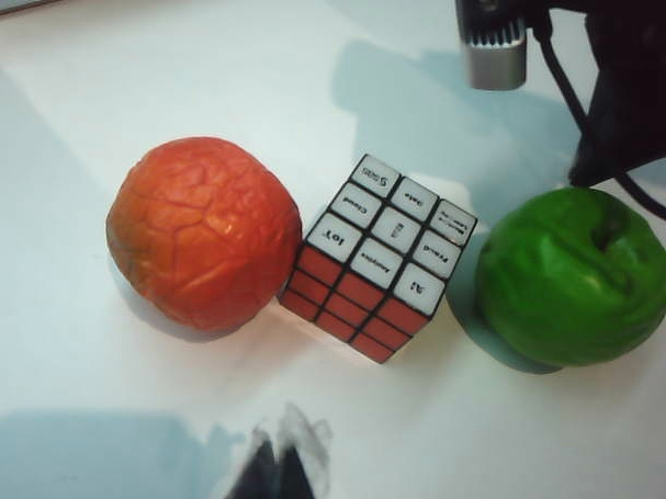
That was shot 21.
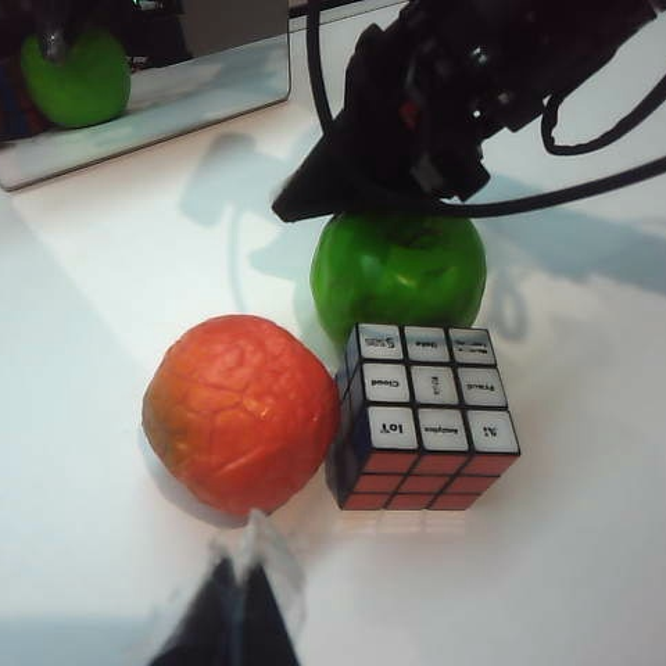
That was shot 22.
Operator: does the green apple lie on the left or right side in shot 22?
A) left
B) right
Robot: A
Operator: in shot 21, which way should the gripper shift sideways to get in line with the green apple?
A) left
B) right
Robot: B
